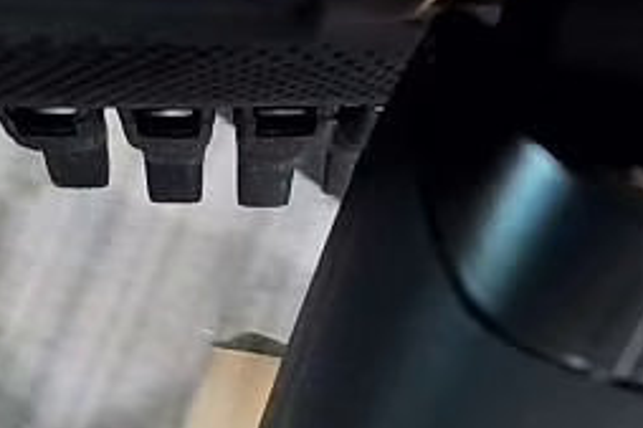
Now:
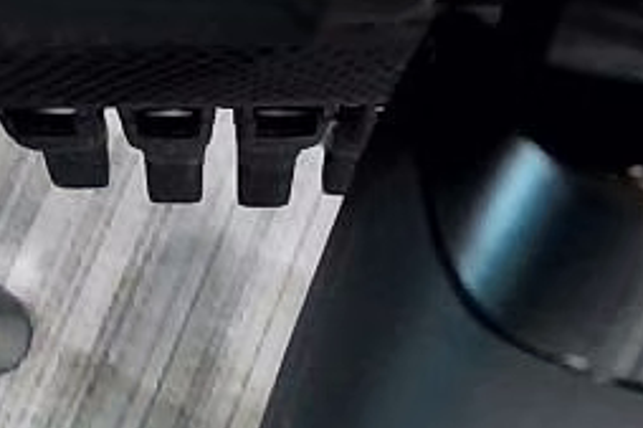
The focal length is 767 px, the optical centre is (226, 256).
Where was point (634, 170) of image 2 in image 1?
on the gripper
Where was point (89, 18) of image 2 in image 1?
on the gripper
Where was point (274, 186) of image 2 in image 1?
on the gripper
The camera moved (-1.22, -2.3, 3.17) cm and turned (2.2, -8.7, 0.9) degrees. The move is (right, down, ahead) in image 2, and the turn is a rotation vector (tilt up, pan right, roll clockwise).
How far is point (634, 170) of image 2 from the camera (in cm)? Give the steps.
Match in image 1: it moves with the camera, so can't triangulate
Estimated depth ≈ 6.3 cm
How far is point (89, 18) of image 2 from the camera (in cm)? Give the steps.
Match in image 1: it moves with the camera, so can't triangulate
Estimated depth ≈ 6.9 cm
